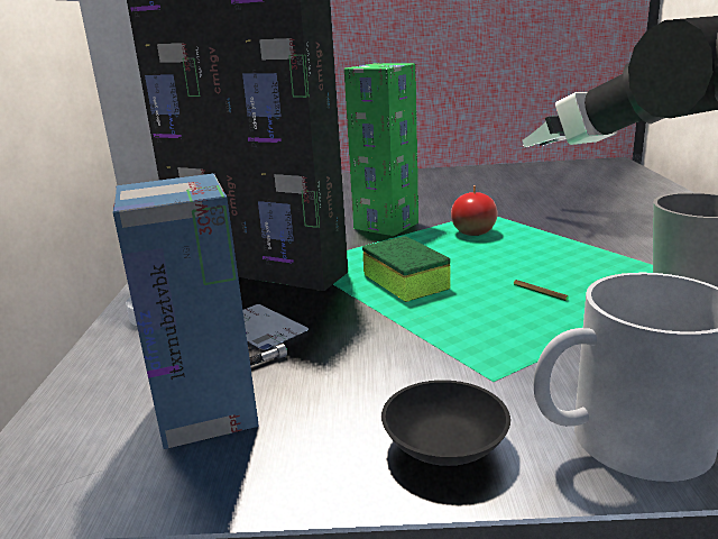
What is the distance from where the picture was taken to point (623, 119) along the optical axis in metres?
0.748

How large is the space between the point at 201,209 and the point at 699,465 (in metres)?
0.347

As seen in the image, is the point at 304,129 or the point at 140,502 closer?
the point at 140,502

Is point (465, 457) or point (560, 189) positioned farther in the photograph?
point (560, 189)

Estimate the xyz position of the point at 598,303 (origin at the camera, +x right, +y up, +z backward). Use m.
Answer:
(0.163, -0.023, -0.422)

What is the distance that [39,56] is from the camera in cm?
94.4

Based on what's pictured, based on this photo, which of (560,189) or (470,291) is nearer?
(470,291)

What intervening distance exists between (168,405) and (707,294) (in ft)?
1.202

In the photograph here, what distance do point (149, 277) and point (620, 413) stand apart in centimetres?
30.5

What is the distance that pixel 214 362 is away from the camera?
1.405 feet

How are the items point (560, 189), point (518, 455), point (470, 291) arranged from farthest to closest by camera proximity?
1. point (560, 189)
2. point (470, 291)
3. point (518, 455)

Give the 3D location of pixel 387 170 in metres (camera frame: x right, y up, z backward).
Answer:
(0.037, 0.128, -0.800)

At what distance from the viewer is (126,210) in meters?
0.375

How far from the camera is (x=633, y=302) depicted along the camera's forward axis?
43.2 centimetres

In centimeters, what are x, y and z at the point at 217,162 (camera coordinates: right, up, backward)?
(-15.5, 11.7, -67.9)

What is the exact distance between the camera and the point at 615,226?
2.693 ft

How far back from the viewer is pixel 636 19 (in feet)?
3.564

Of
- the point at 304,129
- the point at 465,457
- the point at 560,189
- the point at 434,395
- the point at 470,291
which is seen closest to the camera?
the point at 465,457

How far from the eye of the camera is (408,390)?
451 mm

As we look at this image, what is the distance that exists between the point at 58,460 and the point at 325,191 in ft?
1.156

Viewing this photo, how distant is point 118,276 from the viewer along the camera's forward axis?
1.196m

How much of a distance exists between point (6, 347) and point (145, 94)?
39.5 cm

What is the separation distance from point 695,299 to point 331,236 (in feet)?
1.210
